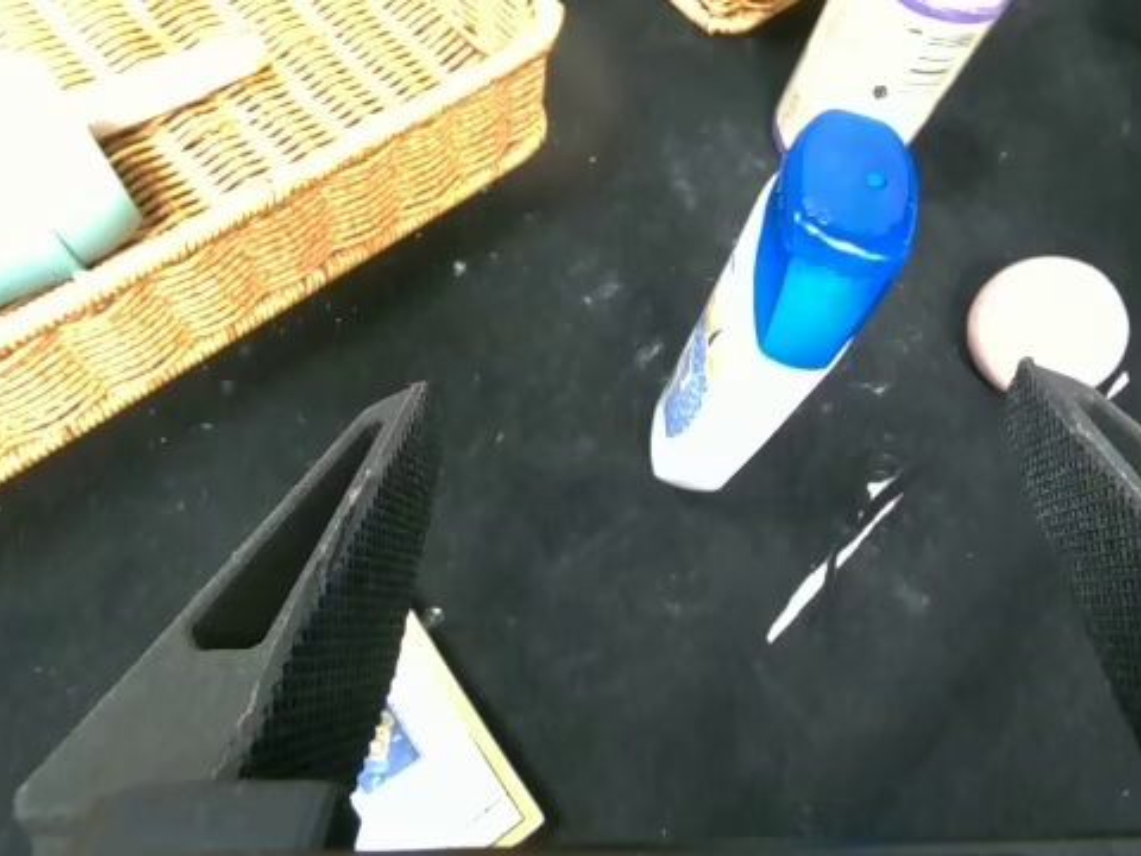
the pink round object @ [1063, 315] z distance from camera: 0.34 m
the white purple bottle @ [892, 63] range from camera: 0.32 m
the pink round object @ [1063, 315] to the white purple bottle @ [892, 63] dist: 0.13 m
